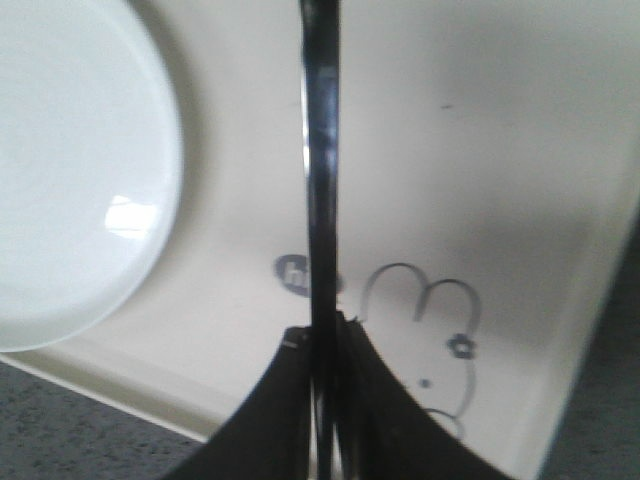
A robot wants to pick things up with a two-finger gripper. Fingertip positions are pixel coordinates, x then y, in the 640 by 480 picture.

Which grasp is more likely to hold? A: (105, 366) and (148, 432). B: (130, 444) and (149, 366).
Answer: B

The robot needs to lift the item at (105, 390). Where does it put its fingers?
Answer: [[113, 421], [130, 370]]

